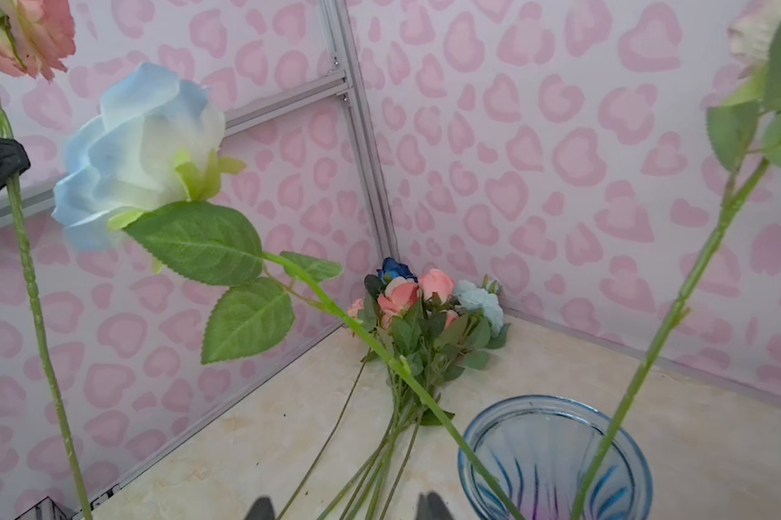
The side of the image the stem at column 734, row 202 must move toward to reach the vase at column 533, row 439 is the left.
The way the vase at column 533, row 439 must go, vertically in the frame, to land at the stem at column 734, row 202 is up.
